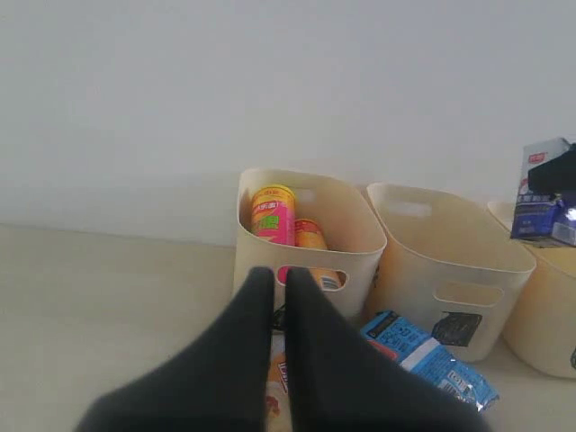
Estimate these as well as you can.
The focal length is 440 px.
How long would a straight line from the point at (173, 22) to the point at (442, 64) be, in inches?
approx 14.6 inches

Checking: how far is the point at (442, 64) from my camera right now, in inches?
It's roughly 24.5 inches from the lens.

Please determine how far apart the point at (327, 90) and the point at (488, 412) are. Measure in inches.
approx 17.6 inches

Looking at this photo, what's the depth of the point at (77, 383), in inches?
Approximately 17.3 inches.

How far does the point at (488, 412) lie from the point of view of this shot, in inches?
Its depth is about 19.4 inches.

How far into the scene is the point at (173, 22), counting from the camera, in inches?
23.0 inches.

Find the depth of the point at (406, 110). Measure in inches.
That's 25.8 inches.

